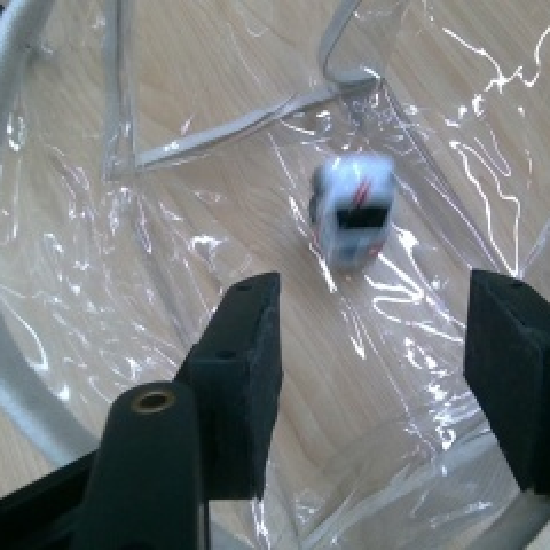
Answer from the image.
Input: How far do you reckon the bag located at (161,115) is from the small white toy car located at (354,182), in centimetres?
Output: about 15.3 cm
Input: What's the depth of the bag in this frame, in centimetres?
Output: about 32.7 cm
